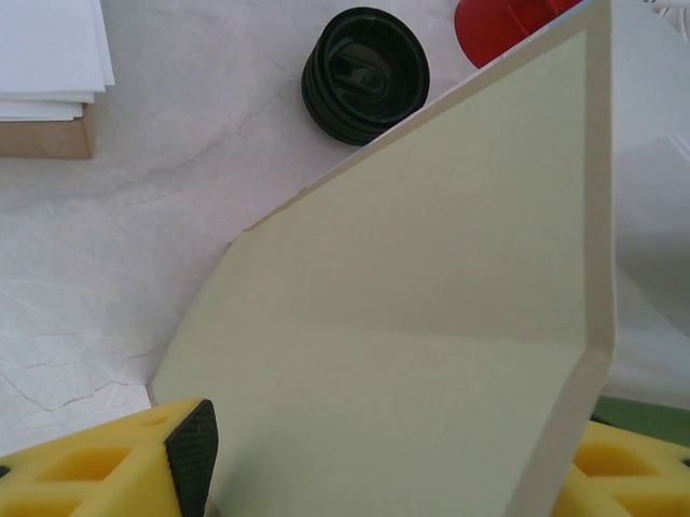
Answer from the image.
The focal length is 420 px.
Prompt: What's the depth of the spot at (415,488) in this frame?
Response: The camera sees the spot at (415,488) at a depth of 6.2 cm.

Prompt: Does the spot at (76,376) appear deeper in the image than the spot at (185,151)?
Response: no

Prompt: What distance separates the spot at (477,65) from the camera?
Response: The spot at (477,65) is at a depth of 43.1 cm.

